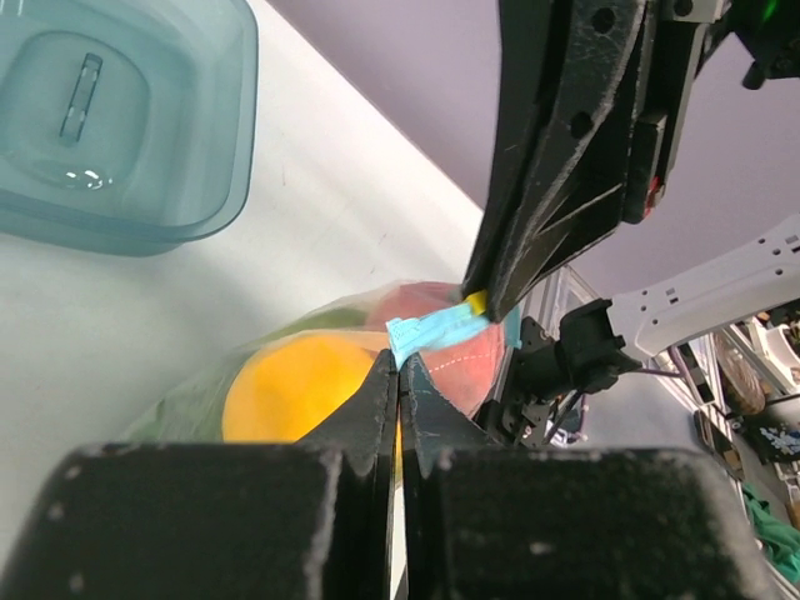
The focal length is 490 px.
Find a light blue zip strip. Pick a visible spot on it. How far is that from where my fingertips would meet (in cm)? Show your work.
Where the fingertips would meet: at (396, 354), depth: about 14.9 cm
Light blue zip strip: at (438, 331), depth: about 18.1 cm
Ahead = object depth - fingertip depth = 18.1 - 14.9 = 3.2 cm
Right of the fingertips: about 1.5 cm
Down from the fingertips: about -0.4 cm
Total distance = sqrt(ahead^2 + right^2 + down^2) = sqrt(3.2^2 + 1.5^2 + (-0.4)^2) = 3.6 cm
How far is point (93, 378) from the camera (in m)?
0.33
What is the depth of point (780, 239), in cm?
41.6
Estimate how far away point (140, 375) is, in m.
0.35
